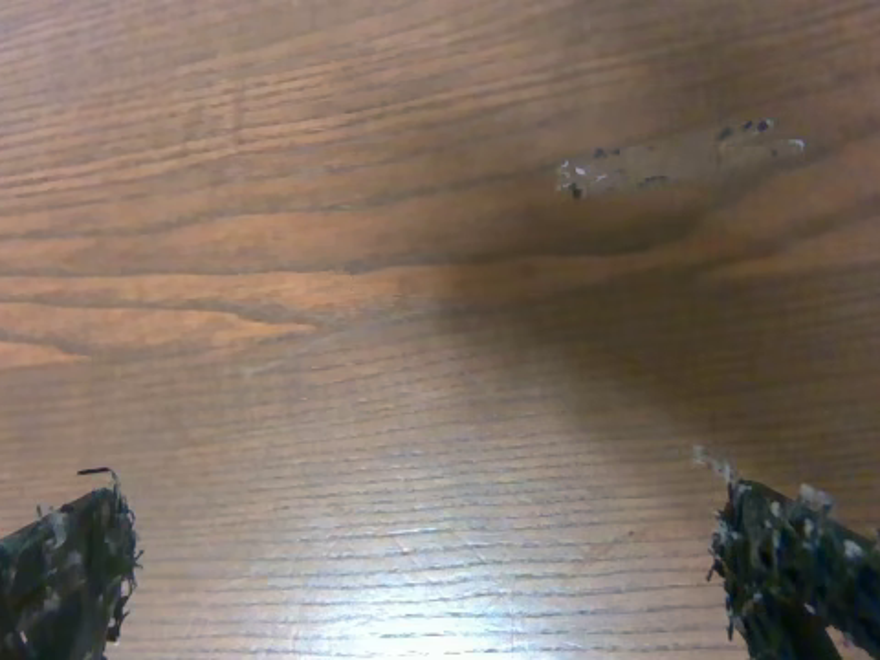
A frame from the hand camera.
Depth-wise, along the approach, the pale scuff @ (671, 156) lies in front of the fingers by 14.4 centimetres.
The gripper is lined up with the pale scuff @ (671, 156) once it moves 9.2 centimetres right and 3.9 centimetres up.
